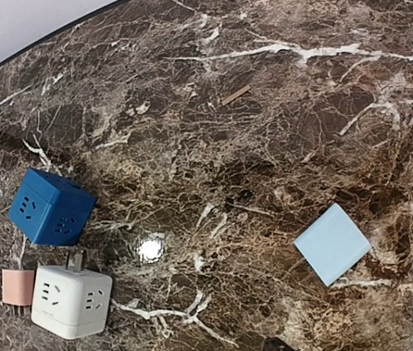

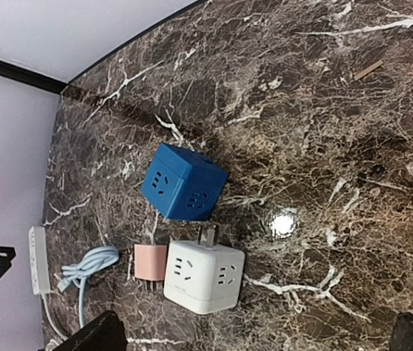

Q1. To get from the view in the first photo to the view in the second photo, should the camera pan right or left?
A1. left

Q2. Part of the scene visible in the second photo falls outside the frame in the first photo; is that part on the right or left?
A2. left

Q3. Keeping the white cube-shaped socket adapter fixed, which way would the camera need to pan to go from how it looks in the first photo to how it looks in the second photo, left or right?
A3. left

